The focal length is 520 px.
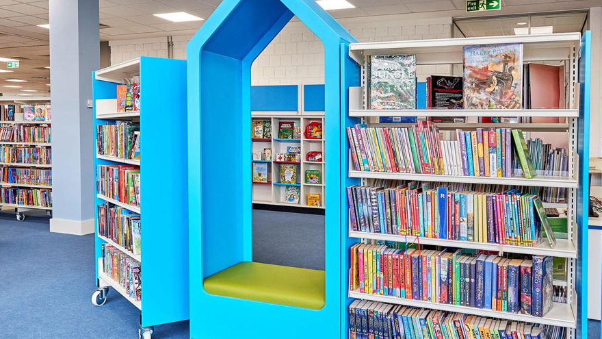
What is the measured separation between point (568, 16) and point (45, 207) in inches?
346

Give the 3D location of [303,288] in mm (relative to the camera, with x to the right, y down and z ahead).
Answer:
(12, 699, 3073)

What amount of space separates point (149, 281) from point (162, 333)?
51 centimetres

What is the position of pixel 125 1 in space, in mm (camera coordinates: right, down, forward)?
(-2655, -2547, 7636)

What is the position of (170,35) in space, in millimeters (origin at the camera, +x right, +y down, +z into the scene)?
(-2651, -2713, 10332)

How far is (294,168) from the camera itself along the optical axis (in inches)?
358

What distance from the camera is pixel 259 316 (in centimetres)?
301

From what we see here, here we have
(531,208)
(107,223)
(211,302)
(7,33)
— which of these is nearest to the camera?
(531,208)

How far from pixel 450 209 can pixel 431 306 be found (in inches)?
20.0

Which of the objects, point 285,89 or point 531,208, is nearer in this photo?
point 531,208

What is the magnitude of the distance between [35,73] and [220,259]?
1604cm

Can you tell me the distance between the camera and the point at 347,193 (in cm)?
287

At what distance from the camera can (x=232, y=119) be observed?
11.6 feet

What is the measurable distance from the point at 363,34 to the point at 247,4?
21.6ft

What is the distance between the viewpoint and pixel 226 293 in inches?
122

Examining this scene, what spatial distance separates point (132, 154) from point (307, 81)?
622cm

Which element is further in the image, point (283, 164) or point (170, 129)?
point (283, 164)

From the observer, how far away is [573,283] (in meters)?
2.66

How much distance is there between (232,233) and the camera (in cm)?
360

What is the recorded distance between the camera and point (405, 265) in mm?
2795

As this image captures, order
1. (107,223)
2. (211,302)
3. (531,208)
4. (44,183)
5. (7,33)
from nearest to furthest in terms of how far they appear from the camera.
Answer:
(531,208)
(211,302)
(107,223)
(44,183)
(7,33)

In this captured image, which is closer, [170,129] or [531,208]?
[531,208]

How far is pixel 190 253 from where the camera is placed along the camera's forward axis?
3227 millimetres
